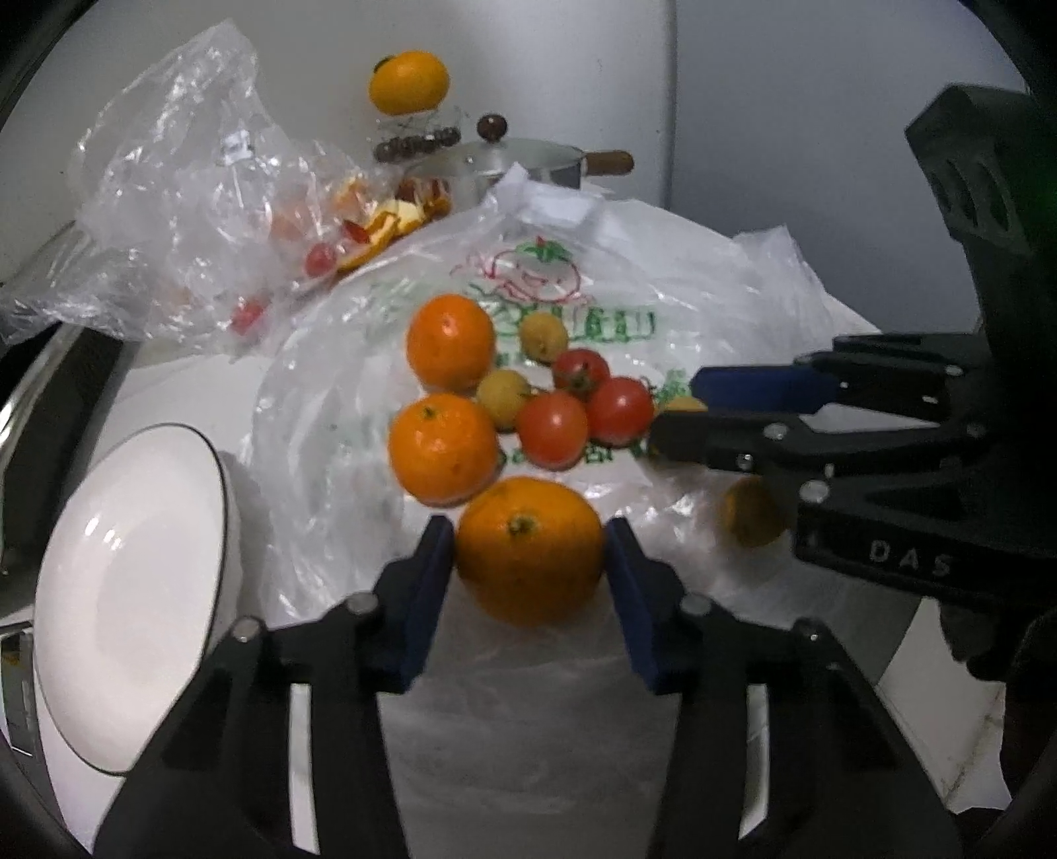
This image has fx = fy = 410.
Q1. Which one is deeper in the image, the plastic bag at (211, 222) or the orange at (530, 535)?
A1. The plastic bag is further away.

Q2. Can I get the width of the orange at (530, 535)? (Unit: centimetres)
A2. About 4.1 cm across.

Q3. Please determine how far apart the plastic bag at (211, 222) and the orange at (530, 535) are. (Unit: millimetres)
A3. My estimate is 306 mm.

